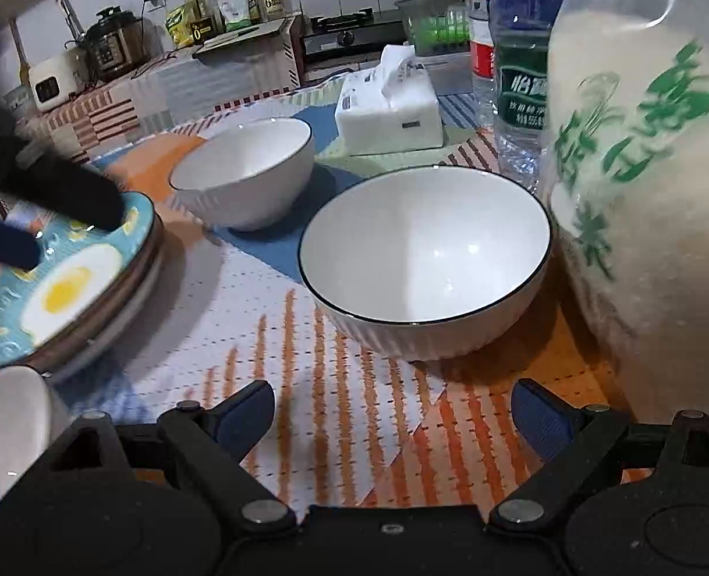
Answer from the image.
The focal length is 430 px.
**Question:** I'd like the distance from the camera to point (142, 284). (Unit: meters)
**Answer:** 0.262 m or so.

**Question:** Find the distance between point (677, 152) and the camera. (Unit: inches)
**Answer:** Roughly 3.7 in from the viewpoint.

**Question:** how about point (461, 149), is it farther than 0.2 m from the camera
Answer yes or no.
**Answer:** Yes.

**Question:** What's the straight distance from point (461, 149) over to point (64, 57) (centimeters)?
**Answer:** Roughly 166.4 cm in a straight line.

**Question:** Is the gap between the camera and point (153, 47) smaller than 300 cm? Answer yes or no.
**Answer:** Yes.

